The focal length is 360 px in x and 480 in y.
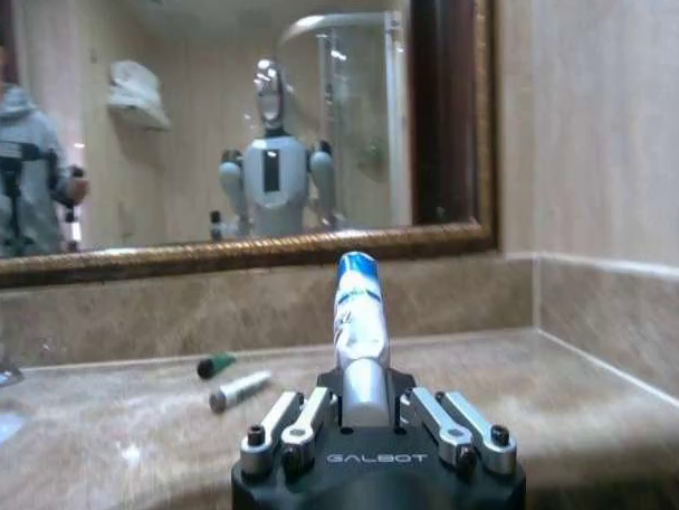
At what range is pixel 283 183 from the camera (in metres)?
1.568

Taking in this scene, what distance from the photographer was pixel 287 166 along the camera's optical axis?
1.578 meters

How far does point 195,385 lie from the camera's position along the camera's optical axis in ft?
2.039

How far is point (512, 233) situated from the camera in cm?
78.2

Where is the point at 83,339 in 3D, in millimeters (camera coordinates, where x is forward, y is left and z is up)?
(763, 533, -132)

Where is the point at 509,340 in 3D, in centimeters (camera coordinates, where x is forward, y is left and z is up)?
(71.7, -34.0, -12.8)

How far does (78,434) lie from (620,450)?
677 mm

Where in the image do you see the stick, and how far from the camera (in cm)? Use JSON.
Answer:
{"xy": [239, 388], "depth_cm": 55.0}

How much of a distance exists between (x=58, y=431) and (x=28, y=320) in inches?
14.49

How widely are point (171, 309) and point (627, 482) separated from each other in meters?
0.774

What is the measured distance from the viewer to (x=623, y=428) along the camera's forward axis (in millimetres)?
416

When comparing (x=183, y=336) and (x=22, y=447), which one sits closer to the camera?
(x=22, y=447)

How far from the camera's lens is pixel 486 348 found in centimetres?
69.1

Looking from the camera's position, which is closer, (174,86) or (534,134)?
(534,134)

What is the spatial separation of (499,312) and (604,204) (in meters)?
0.260

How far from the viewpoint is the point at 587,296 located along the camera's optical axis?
2.011 ft

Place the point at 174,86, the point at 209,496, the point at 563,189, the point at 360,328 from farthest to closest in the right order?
the point at 174,86 > the point at 563,189 > the point at 209,496 > the point at 360,328

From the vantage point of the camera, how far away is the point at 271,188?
1.567 m
